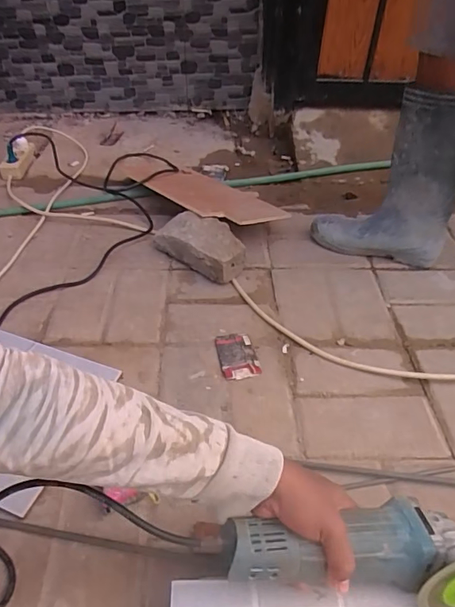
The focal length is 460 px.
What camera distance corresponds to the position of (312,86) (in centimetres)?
143.5

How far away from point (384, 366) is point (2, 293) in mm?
736

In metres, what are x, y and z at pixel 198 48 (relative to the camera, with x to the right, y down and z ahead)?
(-0.103, -0.879, 1.547)

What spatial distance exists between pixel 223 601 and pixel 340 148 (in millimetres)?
1237

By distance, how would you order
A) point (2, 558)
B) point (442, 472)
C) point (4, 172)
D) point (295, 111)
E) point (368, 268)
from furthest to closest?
point (295, 111) > point (4, 172) > point (368, 268) > point (442, 472) > point (2, 558)

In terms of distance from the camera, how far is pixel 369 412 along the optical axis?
0.732 m

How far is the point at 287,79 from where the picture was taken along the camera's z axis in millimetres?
1454

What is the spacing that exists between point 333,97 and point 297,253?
0.708 m

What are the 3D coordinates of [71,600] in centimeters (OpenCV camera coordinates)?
(-18.0, 33.7, 52.7)

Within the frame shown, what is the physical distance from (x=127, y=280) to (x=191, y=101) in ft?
3.226

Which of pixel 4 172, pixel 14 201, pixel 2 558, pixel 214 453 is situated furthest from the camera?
pixel 4 172

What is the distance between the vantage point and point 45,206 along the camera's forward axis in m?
1.149

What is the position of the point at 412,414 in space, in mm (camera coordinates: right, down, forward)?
(283, 169, 725)

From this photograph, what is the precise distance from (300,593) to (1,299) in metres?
0.734

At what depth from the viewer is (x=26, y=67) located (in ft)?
4.992

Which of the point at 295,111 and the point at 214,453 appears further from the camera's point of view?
the point at 295,111

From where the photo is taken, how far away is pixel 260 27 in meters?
1.503

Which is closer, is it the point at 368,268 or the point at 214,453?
the point at 214,453

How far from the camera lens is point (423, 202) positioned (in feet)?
3.008

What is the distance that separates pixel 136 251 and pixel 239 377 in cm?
42.8

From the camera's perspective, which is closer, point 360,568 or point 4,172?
point 360,568

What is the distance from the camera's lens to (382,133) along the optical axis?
140.9 centimetres

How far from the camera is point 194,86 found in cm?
161.5
